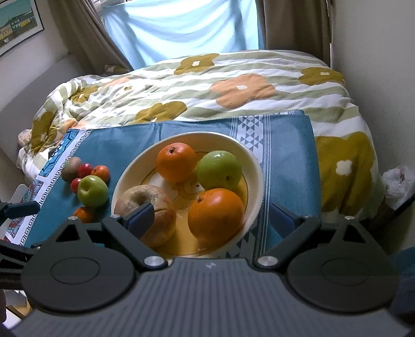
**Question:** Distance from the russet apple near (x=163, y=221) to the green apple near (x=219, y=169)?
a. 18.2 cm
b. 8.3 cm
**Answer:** b

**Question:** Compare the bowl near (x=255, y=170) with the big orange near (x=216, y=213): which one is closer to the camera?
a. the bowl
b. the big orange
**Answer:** b

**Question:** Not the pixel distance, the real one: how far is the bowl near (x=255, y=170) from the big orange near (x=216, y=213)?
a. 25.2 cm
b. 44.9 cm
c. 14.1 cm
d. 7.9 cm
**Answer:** d

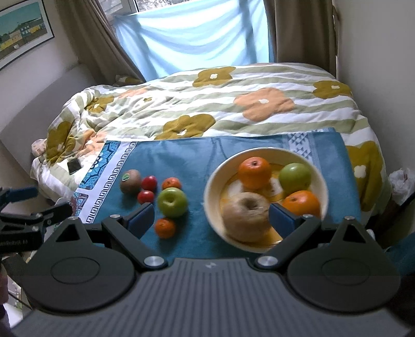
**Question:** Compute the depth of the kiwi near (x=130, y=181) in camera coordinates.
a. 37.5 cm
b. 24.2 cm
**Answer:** a

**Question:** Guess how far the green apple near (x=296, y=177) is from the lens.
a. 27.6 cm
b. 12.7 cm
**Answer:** a

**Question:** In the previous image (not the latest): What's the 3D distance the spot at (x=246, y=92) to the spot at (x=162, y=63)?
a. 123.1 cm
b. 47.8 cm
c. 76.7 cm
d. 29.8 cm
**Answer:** c

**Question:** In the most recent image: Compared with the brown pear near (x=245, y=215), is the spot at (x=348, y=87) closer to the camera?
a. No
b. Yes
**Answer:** a

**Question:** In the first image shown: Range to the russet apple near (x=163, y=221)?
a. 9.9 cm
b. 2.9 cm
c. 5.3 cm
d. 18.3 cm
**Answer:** d

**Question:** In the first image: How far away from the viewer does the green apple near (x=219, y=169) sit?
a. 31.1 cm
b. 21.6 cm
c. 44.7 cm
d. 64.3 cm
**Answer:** b

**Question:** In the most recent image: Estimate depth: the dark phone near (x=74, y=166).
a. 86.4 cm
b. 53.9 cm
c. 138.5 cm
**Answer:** a

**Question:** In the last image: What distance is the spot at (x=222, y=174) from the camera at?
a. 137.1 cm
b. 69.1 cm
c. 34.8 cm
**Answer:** c

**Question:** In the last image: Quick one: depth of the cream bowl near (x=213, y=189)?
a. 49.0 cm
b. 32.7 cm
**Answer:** b

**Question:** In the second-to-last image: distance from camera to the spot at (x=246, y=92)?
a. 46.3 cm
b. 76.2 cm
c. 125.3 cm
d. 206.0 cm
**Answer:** b

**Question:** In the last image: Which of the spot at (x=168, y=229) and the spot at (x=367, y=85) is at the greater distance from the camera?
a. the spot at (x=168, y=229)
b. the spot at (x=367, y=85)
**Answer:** b

